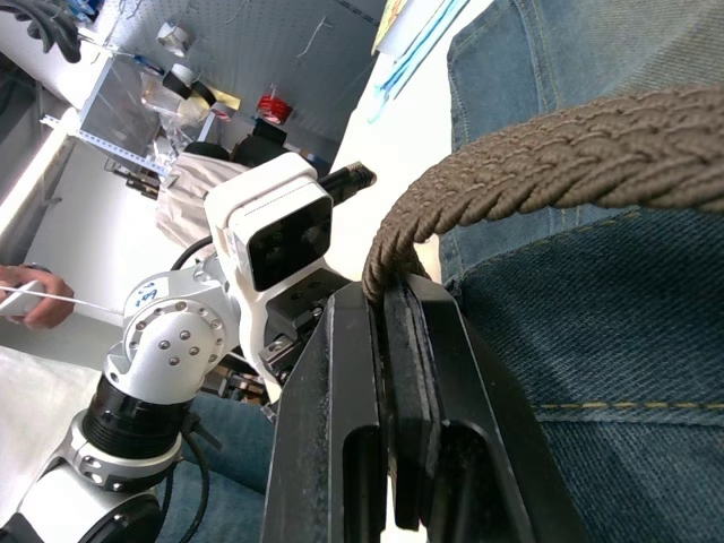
The point at (402, 270) and the point at (67, 513): distance? Give it in millimeters. A rough figure will do. Answer in JSON. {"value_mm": 265}
The point at (678, 422) and the point at (613, 114): distance? Give it in millimeters. A rough figure will do. Answer in JSON. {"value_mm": 55}
The point at (70, 497) and the point at (648, 234): distance? Give it in millimeters. A rough figure will do. Answer in JSON. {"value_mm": 300}
What's the camera's distance to the point at (678, 422)? Give it in millimeters. A rough figure will do. Answer in JSON. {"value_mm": 77}
what depth is the point at (402, 270) at
Give it in millimeters. A rough figure will do. Answer in JSON. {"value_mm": 86}
Find the distance between the point at (70, 497) and the camera. Give it in millimeters. A rough figure will do. Answer in JSON. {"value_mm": 242}
